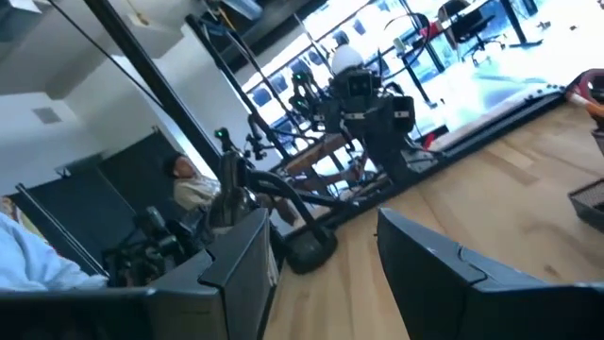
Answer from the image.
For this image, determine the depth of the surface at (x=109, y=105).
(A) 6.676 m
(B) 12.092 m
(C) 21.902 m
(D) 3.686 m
(D)
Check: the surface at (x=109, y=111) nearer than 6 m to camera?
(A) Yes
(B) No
(A)
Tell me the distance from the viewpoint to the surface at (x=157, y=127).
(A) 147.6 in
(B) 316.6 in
(A)
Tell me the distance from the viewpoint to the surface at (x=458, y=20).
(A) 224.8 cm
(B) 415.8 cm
(B)
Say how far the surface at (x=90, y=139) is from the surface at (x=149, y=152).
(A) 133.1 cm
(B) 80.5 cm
(B)
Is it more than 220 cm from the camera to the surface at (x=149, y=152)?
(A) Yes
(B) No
(A)
